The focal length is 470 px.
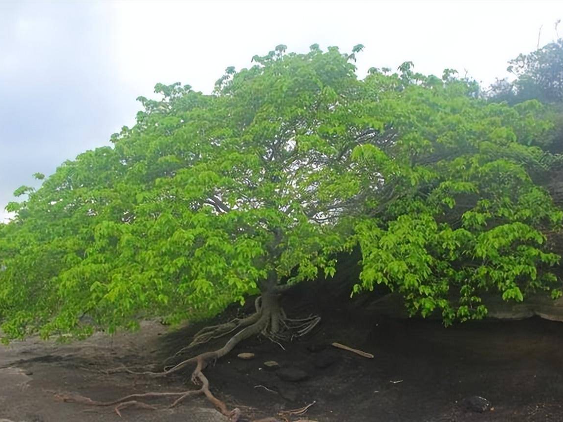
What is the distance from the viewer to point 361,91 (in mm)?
9817

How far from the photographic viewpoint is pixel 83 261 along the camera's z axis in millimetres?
7537

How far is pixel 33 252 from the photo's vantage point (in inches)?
316

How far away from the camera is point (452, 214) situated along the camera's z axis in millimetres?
9848

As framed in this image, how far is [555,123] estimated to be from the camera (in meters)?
11.4

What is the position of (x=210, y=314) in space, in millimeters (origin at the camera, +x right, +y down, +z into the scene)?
(-1726, 2522, 11313)

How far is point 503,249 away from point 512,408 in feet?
8.41

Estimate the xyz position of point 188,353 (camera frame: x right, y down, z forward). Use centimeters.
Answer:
(-234, 358, 1161)

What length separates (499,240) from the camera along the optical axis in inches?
294

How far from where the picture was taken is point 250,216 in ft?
26.2

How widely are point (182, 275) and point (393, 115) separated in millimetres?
4898

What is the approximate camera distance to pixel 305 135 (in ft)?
27.7

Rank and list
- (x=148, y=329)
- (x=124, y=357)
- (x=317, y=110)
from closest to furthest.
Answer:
(x=317, y=110) → (x=124, y=357) → (x=148, y=329)

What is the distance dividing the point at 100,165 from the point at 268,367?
5.66 m

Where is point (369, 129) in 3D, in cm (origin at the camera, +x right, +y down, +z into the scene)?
(185, -172, 984)

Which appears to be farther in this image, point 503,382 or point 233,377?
point 233,377

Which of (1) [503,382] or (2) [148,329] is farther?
(2) [148,329]

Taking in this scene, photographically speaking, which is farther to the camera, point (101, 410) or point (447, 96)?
point (447, 96)

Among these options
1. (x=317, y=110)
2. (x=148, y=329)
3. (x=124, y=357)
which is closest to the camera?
(x=317, y=110)

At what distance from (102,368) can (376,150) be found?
8.30 m

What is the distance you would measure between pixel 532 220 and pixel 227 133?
19.0 ft

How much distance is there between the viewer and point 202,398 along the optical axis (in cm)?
859

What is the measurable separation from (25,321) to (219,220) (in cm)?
440
